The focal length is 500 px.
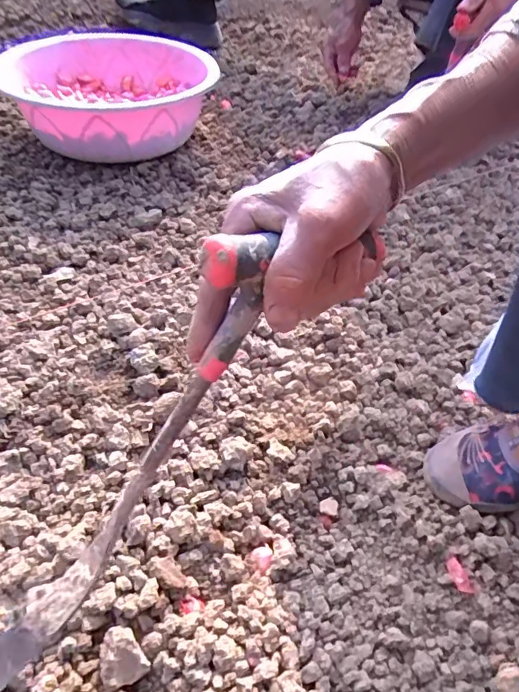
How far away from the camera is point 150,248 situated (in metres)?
0.71

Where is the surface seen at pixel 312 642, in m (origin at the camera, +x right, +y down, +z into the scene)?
(0.039, 0.217, 0.378)

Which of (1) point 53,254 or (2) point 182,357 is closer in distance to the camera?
(2) point 182,357

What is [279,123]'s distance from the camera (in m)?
1.04

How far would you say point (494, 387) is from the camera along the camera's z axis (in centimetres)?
36.3

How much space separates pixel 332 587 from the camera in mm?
410

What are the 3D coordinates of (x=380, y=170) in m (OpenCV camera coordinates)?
(0.063, -0.092, 0.261)

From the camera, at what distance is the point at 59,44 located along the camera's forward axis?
0.94m

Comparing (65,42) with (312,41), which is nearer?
(65,42)

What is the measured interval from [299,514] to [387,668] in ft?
0.42

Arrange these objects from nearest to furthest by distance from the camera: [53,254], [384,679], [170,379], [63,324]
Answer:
1. [384,679]
2. [170,379]
3. [63,324]
4. [53,254]

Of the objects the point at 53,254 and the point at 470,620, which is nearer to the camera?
the point at 470,620

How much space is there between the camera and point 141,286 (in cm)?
65.4

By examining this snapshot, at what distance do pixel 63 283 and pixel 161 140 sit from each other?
1.157 ft

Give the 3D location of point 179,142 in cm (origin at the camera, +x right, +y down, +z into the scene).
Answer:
(-14.4, -36.7, 89.7)

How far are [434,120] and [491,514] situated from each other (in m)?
0.35

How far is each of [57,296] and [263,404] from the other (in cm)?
30.1

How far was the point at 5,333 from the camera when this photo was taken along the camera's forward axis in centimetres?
57.5

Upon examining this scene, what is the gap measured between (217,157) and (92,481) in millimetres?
657

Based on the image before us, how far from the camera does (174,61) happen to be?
97.9 cm

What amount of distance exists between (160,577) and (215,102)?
98.0 cm

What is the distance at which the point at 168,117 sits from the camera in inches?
31.27

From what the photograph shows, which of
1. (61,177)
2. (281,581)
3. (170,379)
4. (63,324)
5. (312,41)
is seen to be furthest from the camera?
(312,41)
